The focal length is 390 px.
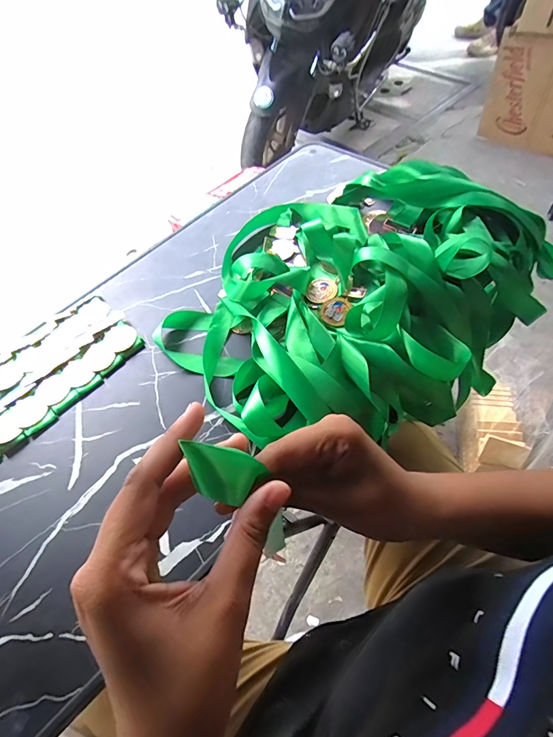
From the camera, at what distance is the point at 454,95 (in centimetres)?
213.2

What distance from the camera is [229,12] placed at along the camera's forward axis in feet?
4.766

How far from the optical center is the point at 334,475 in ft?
0.745

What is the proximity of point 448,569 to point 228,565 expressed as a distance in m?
0.218

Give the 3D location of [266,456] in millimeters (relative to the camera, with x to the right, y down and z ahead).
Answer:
(-6, 50, 223)

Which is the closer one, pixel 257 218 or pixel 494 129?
pixel 257 218

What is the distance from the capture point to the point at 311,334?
1.318 ft

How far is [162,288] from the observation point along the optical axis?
0.527m

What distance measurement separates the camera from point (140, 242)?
7.512 feet

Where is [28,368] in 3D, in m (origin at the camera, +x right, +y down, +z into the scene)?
(-0.296, 0.000, 0.467)

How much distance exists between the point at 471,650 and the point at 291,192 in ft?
1.904

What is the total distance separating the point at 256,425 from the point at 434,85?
2722mm

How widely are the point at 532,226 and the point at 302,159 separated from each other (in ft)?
1.180

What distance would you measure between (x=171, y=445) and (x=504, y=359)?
3.980ft

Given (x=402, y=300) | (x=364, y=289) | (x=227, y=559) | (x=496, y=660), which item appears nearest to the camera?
(x=227, y=559)

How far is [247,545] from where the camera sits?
0.582 feet

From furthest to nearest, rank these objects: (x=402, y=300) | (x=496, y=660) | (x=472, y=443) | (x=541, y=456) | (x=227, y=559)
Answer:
(x=472, y=443) → (x=541, y=456) → (x=402, y=300) → (x=496, y=660) → (x=227, y=559)

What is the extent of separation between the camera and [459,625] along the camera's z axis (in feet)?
0.798

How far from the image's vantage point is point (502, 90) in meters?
1.561

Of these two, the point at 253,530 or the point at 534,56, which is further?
the point at 534,56

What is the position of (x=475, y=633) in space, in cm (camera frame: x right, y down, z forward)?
(11.6, 15.5, 22.8)

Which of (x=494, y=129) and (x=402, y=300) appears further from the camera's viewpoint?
(x=494, y=129)

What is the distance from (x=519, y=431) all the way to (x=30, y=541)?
0.904m
